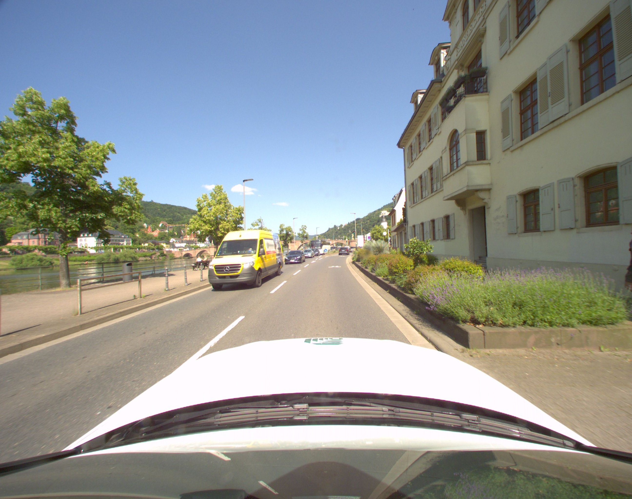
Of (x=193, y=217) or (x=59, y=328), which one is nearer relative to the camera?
(x=59, y=328)

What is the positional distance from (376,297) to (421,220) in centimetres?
1444

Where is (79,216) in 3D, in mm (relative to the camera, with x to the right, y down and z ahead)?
(-11306, -1475, 11109)

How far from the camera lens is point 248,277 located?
9478mm

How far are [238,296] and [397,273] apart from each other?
5517 millimetres

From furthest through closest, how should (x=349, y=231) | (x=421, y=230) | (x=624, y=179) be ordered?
(x=349, y=231) → (x=421, y=230) → (x=624, y=179)

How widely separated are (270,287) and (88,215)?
9333 mm

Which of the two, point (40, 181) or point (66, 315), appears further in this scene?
point (40, 181)

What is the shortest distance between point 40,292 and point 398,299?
1515 centimetres

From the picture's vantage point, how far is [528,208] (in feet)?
28.8

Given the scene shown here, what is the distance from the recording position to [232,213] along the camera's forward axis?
23406 mm

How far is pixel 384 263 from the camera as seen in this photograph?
10181 mm

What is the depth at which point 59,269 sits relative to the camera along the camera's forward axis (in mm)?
10559

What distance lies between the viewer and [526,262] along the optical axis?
336 inches

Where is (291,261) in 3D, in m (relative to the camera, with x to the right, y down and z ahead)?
(-3.15, 1.39, 25.31)

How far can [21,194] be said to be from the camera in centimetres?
1001

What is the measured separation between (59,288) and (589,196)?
68.9 ft

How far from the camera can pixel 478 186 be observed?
33.9 ft

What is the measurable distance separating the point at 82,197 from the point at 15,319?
23.5ft

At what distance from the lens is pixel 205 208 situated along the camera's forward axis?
69.3 ft

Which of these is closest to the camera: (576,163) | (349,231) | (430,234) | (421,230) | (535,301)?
(535,301)

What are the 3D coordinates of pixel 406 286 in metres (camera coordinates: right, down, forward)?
(2.21, 0.97, 6.07)

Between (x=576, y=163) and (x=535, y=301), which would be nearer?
(x=535, y=301)
